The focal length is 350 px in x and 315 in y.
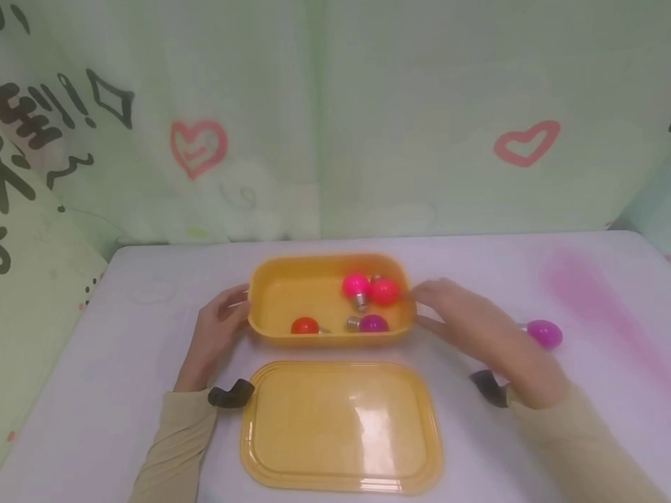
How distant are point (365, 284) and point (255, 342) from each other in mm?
204

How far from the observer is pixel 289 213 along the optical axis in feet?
2.14

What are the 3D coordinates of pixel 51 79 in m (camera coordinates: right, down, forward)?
(-0.385, -0.263, 0.418)

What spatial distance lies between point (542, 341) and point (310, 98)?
1.623 feet

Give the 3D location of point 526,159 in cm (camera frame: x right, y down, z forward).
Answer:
(28.9, -15.9, 59.1)

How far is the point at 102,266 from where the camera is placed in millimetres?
620

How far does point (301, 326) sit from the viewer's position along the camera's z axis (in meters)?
0.52

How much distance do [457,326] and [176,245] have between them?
0.56 meters

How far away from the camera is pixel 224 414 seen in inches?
18.38

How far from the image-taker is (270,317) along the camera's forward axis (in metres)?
0.57

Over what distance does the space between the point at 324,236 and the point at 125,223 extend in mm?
404

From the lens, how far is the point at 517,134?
55.5cm

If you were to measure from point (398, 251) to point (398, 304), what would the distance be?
6.22 inches

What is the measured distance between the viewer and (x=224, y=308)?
0.49 meters

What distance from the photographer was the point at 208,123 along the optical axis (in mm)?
522

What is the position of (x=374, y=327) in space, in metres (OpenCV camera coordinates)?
(0.056, 0.125, 0.529)

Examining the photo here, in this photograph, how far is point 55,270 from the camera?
0.48 m
